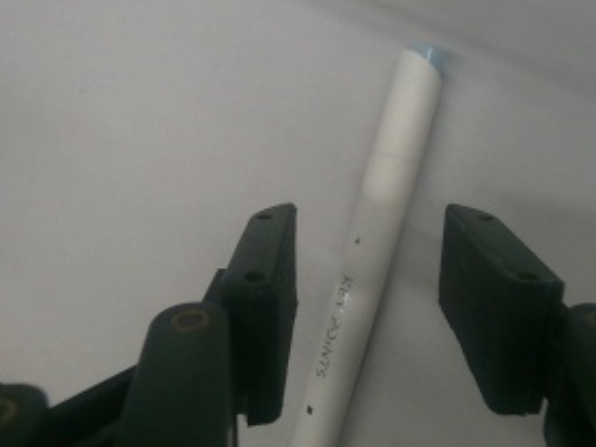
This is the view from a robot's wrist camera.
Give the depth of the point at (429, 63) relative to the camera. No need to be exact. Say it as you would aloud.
eleven centimetres
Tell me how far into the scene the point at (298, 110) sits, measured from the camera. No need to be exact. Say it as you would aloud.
thirteen centimetres
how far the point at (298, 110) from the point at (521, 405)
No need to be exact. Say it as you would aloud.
nine centimetres
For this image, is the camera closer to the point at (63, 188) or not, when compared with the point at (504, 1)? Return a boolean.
false
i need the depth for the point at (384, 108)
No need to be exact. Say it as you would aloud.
thirteen centimetres
